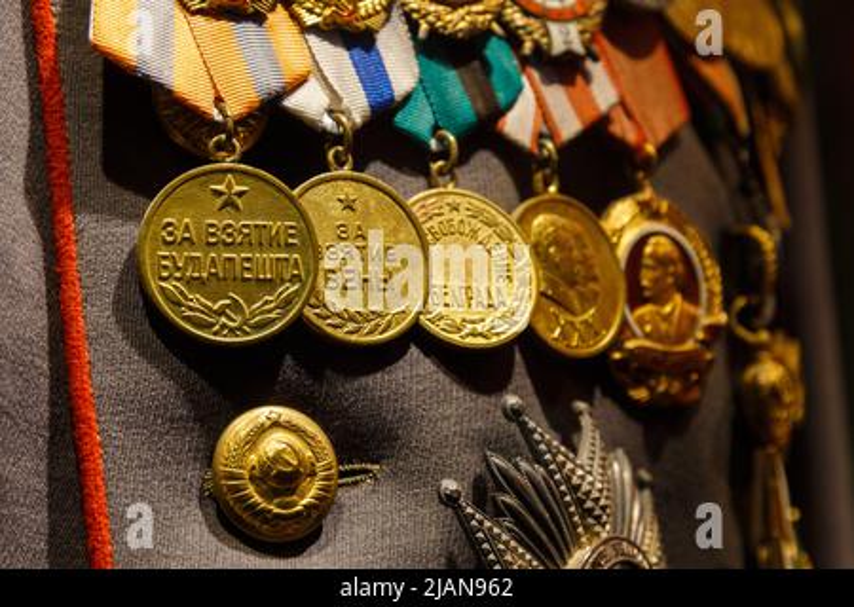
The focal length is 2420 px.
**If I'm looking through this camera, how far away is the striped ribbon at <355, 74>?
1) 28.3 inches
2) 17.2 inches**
2

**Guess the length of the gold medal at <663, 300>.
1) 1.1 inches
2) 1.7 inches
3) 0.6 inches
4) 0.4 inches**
2

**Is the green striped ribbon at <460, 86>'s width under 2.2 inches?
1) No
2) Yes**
2

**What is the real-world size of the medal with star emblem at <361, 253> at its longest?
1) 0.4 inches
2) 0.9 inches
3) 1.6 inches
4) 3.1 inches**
3

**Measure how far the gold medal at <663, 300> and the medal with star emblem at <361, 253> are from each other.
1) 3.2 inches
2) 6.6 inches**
1

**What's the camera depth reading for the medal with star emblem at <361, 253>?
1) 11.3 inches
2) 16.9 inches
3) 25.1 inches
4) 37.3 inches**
2

